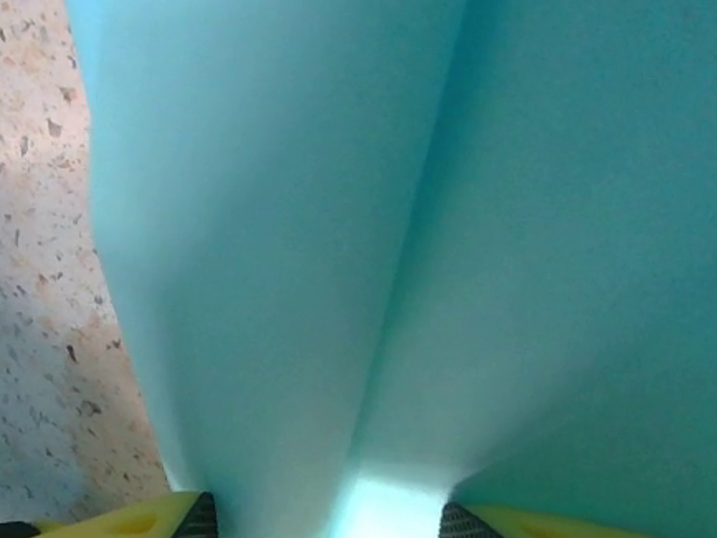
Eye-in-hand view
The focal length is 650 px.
**Question:** Estimate the camera's range to the point at [521, 246]. Tell me briefly.
**Answer:** It's 71 mm away.

**Question:** How far away does the point at [63, 233] sit from the point where this was shot? Tell me briefly.
**Answer:** Roughly 108 mm from the viewpoint.

**Question:** What depth does the camera see the point at [245, 187] at? Tell me briefly.
**Answer:** I'd estimate 85 mm.

**Question:** Estimate the distance from the camera to the point at [30, 350]. Tell me briefly.
**Answer:** 126 mm or so.

**Question:** Am I right that the point at [177, 127] is closer to the camera than the point at [689, 197], or not? Return a boolean.
**Answer:** False

